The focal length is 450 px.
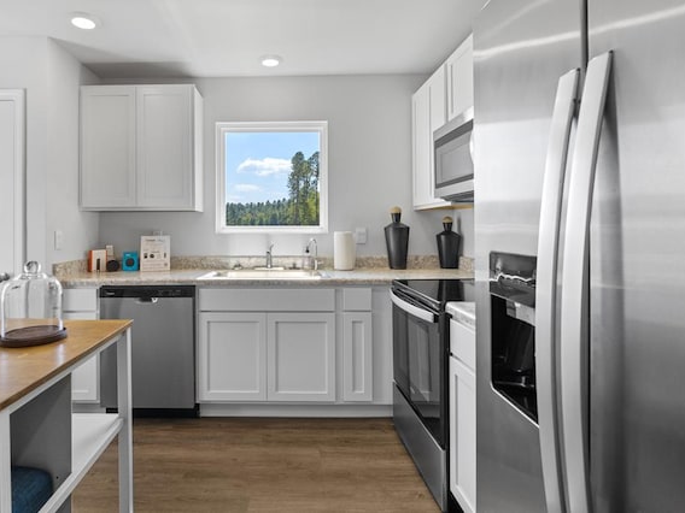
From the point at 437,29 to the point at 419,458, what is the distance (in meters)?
2.46

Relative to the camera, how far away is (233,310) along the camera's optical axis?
2883 mm

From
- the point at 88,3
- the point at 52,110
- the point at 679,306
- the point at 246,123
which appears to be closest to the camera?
the point at 679,306

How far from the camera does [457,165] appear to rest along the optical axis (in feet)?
6.22

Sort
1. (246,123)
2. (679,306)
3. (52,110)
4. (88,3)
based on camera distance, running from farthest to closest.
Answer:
(246,123)
(52,110)
(88,3)
(679,306)

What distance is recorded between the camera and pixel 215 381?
9.45ft

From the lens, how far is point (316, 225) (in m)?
3.62

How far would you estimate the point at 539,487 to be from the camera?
2.74 feet

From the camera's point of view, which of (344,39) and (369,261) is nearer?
(344,39)

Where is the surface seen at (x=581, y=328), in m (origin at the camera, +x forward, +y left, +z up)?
(0.64, -0.34, -0.10)

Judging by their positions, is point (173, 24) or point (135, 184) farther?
point (135, 184)

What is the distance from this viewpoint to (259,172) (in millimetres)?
3634

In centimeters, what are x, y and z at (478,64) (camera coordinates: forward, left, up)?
(110, -33, 46)

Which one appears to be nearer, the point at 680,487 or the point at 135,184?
the point at 680,487

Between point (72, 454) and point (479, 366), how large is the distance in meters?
1.20

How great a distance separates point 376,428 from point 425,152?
1873mm

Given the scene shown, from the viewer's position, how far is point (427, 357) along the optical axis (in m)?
2.07

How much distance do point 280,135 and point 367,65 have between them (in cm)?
85

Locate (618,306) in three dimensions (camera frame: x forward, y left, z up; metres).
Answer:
(0.62, -0.37, -0.07)

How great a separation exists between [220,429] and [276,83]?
99.8 inches

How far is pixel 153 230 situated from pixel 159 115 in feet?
2.88

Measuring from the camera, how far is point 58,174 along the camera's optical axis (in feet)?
9.66

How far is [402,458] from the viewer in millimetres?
2417
